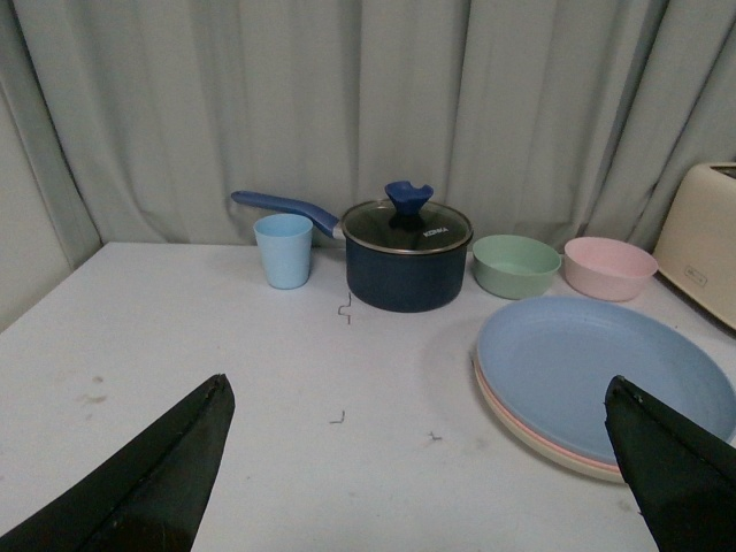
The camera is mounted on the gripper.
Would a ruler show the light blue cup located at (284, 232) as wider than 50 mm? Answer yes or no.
yes
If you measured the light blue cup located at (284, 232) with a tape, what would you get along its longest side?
roughly 102 mm
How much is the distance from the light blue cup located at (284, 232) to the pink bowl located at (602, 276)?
roughly 427 mm
